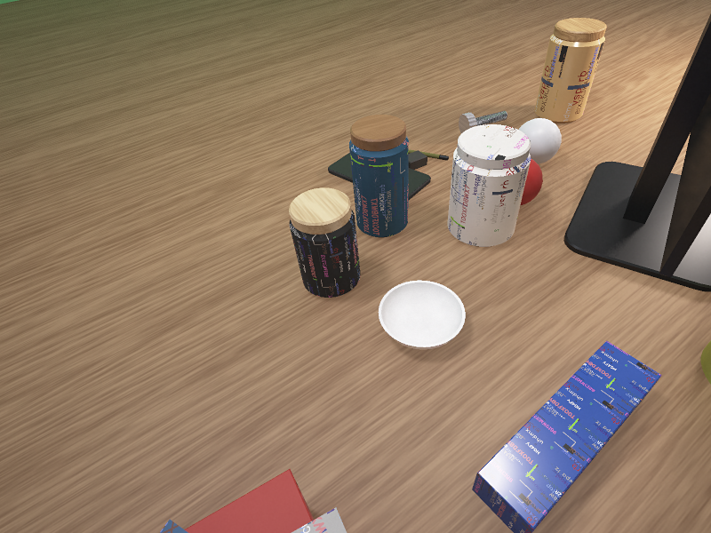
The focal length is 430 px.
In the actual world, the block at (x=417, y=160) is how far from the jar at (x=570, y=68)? 28.6 centimeters
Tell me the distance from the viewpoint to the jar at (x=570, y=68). 68.5 centimeters
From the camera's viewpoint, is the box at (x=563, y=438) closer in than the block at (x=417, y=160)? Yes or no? Yes
